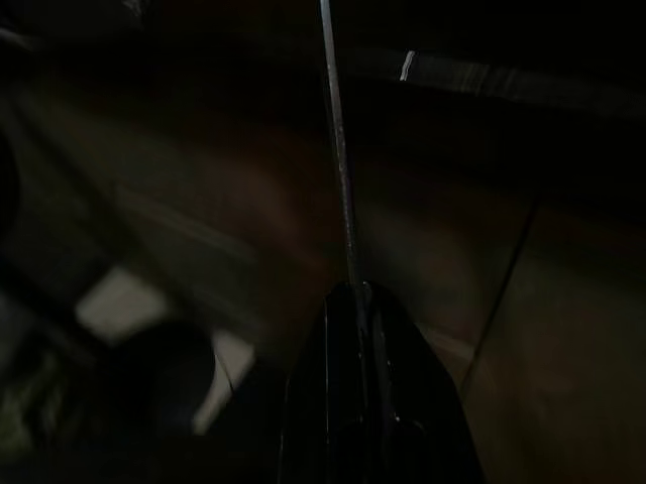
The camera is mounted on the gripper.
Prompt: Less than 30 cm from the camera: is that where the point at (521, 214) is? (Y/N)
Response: Y

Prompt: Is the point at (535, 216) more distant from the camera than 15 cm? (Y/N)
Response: Y

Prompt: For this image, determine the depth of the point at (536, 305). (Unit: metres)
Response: 0.229 m

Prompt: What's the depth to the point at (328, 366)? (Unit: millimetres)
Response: 77 mm

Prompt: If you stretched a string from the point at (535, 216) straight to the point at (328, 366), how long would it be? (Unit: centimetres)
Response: 15.3 cm

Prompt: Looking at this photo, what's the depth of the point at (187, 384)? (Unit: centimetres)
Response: 81.7 cm

